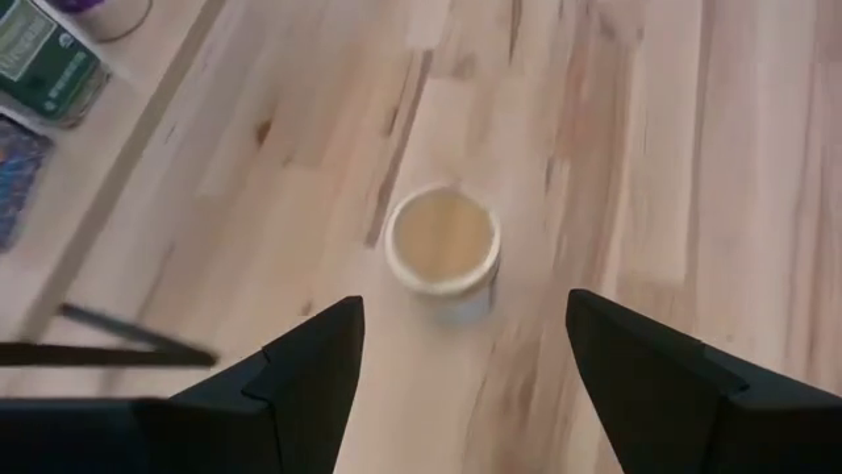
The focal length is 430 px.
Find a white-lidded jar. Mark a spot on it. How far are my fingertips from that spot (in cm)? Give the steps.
Where the fingertips would meet: pixel (464, 315), depth ≈ 11.0 cm
White-lidded jar: pixel (442, 228), depth ≈ 22.0 cm
Forward = object depth - fingertip depth = 22.0 - 11.0 = 11.0 cm
Right of the fingertips ≈ -0.1 cm
Down from the fingertips ≈ -2.5 cm
Straight-line distance = sqrt(forward^2 + right^2 + down^2) = sqrt(11.0^2 + (-0.1)^2 + (-2.5)^2) = 11.3 cm
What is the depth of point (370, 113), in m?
0.38
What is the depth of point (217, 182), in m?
0.38
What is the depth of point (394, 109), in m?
0.38
